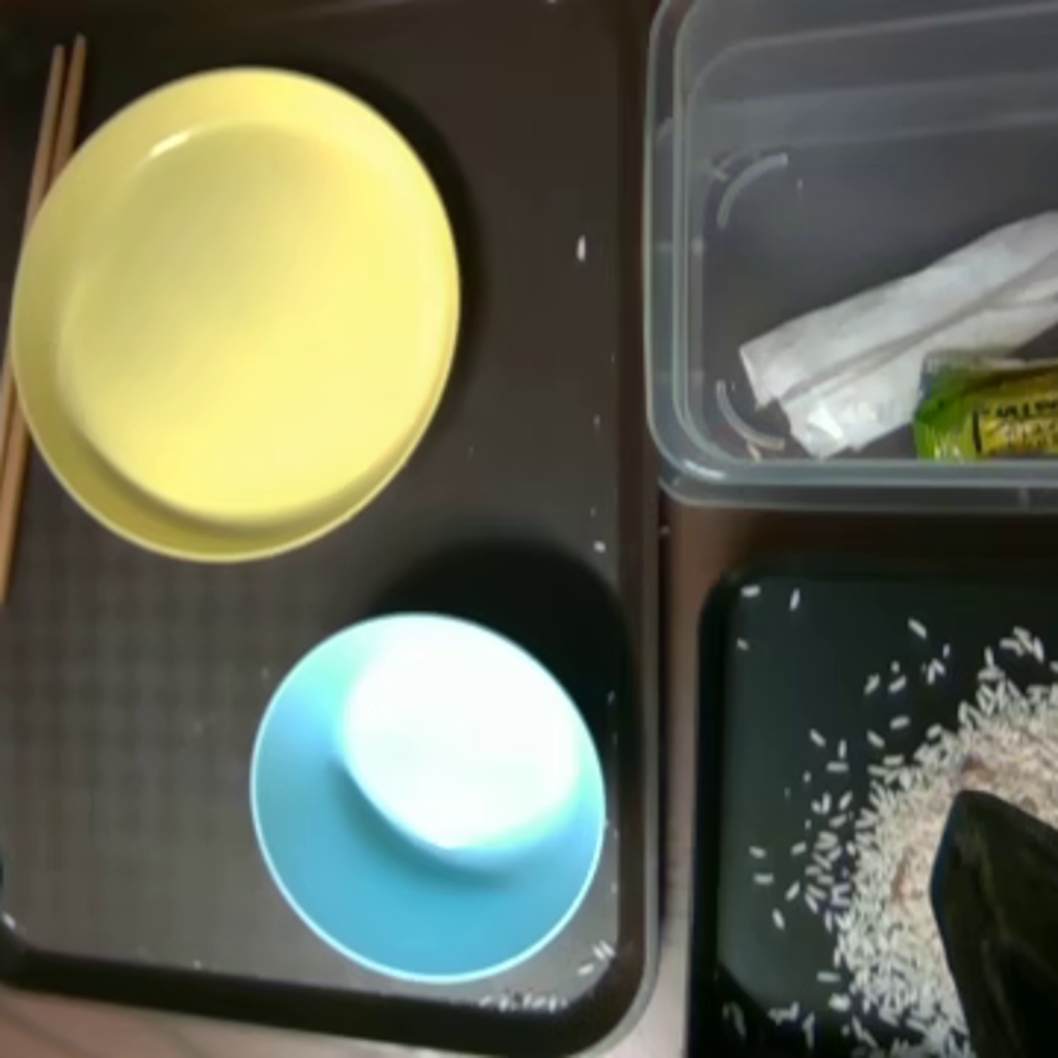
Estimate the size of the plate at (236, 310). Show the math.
True span ≈ 19.1 cm
Opposite edges: (235, 72), (235, 559)
Span in pixels = 559 − 72 = 487 px
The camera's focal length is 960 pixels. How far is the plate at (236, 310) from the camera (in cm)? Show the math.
Distance = focal length × true span ÷ span in pixels = 960 × 19.1 ÷ 487 = 37.7 cm
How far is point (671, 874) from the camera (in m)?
0.34
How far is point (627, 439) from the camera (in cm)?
34.1
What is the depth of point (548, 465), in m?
0.35
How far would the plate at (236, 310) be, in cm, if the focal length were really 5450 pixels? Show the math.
Distance = focal length × true span ÷ span in pixels = 5450 × 19.1 ÷ 487 = 213.7 cm
